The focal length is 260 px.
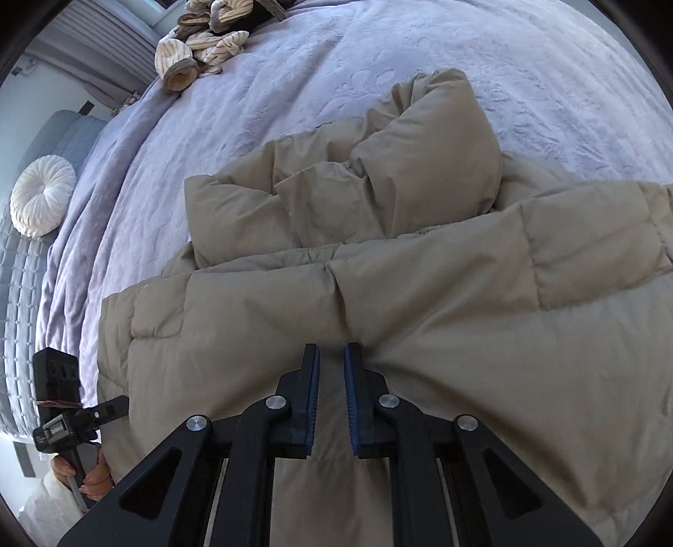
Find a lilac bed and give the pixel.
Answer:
(421, 63)

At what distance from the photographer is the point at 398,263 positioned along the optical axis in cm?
11.4

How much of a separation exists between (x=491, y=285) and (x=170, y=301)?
19.1 centimetres

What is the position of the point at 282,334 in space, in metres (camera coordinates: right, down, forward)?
(-0.022, 0.023, 0.123)

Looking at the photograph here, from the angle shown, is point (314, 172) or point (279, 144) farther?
point (279, 144)

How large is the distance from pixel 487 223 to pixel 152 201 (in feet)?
1.52

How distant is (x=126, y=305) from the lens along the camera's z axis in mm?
183

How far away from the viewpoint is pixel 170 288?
0.16 m

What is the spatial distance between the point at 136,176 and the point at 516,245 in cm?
66.2

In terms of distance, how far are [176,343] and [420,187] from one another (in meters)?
0.17

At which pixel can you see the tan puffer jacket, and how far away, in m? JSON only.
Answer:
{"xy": [421, 303], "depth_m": 0.112}

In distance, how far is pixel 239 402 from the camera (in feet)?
0.39

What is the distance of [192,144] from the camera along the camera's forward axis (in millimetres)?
329

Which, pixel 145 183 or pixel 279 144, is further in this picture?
pixel 145 183

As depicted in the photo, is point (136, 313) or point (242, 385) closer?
point (242, 385)

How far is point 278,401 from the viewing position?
76 mm

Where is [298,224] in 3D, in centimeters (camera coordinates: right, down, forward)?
(-1.9, -4.0, 16.2)

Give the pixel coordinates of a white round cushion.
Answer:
(42, 200)

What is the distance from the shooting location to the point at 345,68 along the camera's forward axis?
23.2 centimetres

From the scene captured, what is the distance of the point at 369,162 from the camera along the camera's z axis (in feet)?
0.46
